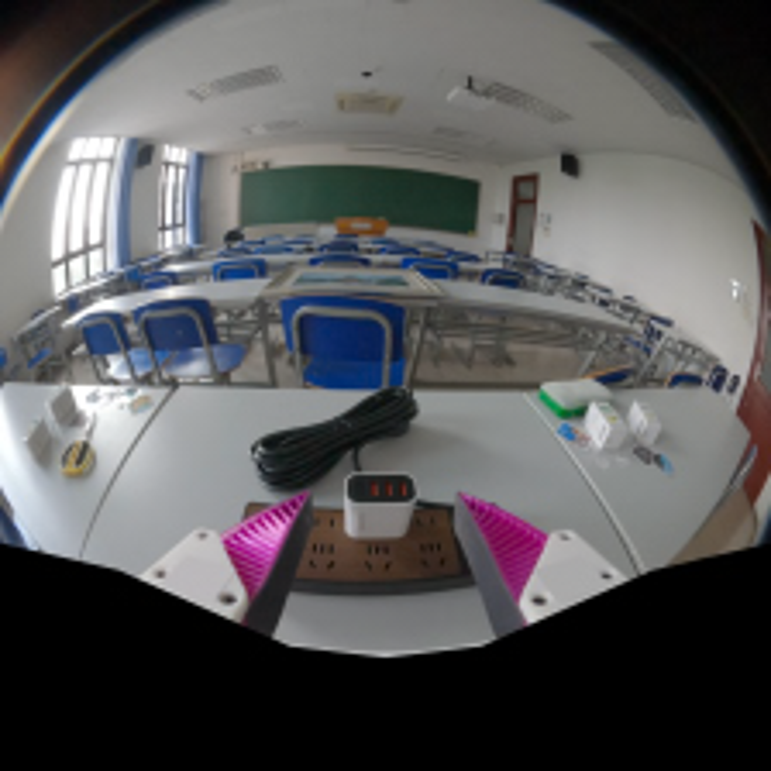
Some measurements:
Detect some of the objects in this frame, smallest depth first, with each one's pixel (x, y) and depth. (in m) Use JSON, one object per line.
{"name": "coiled black cable", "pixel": [297, 456], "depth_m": 0.281}
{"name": "white box", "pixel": [604, 425], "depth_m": 0.363}
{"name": "blue chair", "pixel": [177, 325], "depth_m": 0.872}
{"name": "blue chair", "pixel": [335, 342], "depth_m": 0.902}
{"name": "blue chair", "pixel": [160, 280], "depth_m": 1.457}
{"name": "blue chair", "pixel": [249, 266], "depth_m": 1.689}
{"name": "blue chair", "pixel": [435, 270], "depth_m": 1.799}
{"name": "blue chair", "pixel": [493, 277], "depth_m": 1.861}
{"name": "black wall speaker", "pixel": [569, 163], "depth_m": 3.215}
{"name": "blue curtain", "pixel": [194, 197], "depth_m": 4.438}
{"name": "orange wooden podium", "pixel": [345, 225], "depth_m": 4.865}
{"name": "brown door", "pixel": [524, 187], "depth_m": 5.009}
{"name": "green chalkboard", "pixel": [308, 194], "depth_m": 5.489}

